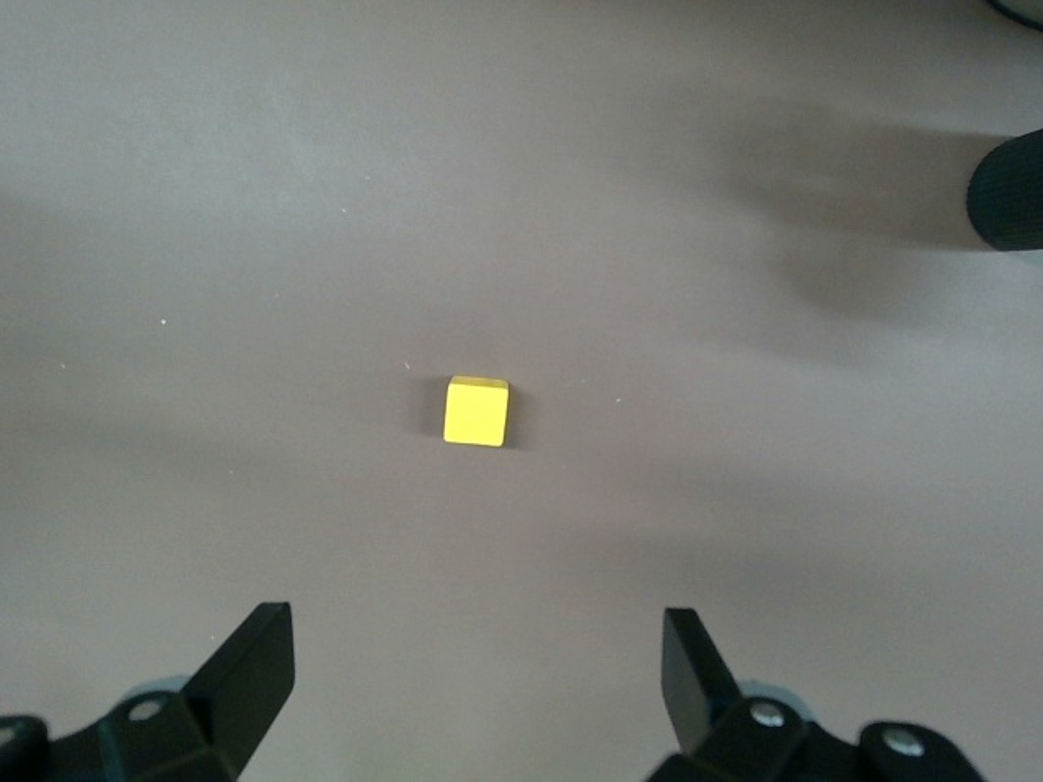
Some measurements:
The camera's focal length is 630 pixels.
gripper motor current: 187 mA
How broad is the block at pixel (476,411)?
Answer:
53 millimeters
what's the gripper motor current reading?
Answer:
187 mA
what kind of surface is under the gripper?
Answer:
A plain, smooth greyish surface
depth from camera for the block at pixel (476,411)
Answer:
524 millimeters
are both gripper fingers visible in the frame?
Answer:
Yes, both fingers show along the bottom edge.
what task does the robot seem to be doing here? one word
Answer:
Picking
